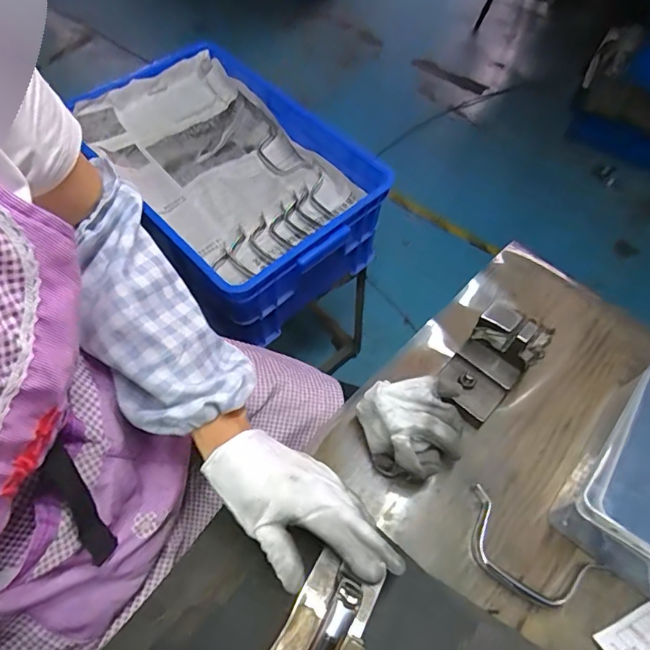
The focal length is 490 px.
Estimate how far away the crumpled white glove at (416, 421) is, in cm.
44.4
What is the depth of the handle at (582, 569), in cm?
40.9
